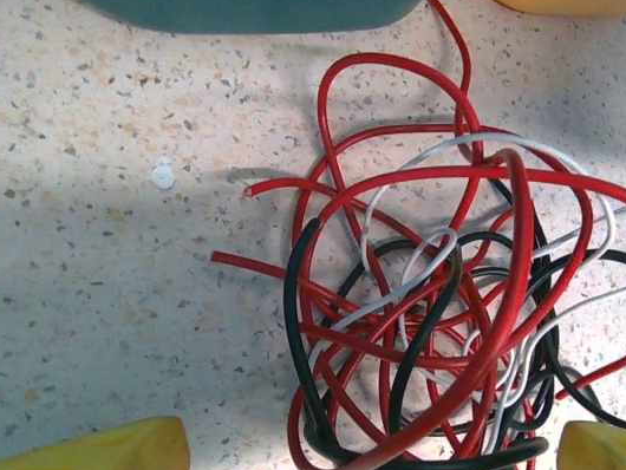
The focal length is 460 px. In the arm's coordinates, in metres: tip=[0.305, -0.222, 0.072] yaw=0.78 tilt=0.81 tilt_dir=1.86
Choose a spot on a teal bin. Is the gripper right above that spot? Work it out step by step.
Teal bin: at (193, 13)
Going straight down, the gripper lands at: (331, 432)
Offset right in the image ~ -0.042 m
Offset up in the image ~ 0.119 m
Image right, in the arm's axes = (cos(yaw), sin(yaw)) = (cos(0.78), sin(0.78)) = (0.711, 0.703)
Image up, in the arm's axes = (-sin(yaw), cos(yaw)) = (-0.703, 0.711)
Move = offset right * image right + offset up * image up = -0.042 * (0.711, 0.703) + 0.119 * (-0.703, 0.711) = (-0.114, 0.055) m
Goal = tip + move = (0.305, -0.222) + (-0.114, 0.055) = (0.191, -0.167) m
Length of the move = sqrt((-0.114)**2 + 0.055**2) = 0.127 m
Lined up (within 0.02 m)? 0.127 >= 0.02, so no
